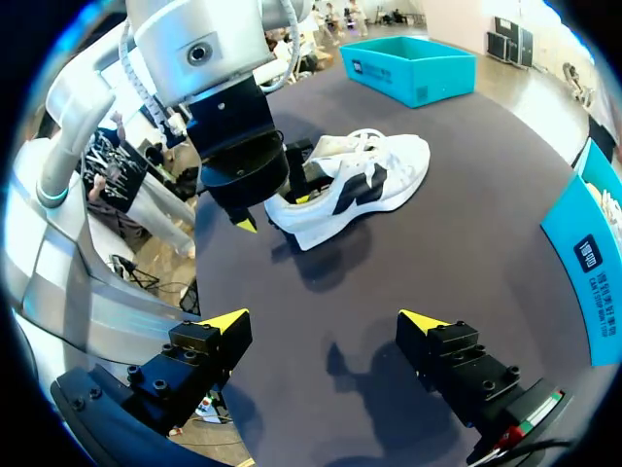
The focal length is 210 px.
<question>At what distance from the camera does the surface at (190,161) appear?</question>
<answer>2630 millimetres or so.</answer>
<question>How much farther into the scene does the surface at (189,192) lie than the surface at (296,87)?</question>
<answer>1238 millimetres, approximately.</answer>
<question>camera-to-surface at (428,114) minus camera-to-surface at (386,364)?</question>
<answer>Roughly 175 millimetres.</answer>
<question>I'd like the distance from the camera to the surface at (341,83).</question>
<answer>It's roughly 590 millimetres from the lens.</answer>
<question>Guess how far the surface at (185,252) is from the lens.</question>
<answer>Approximately 1513 millimetres.</answer>
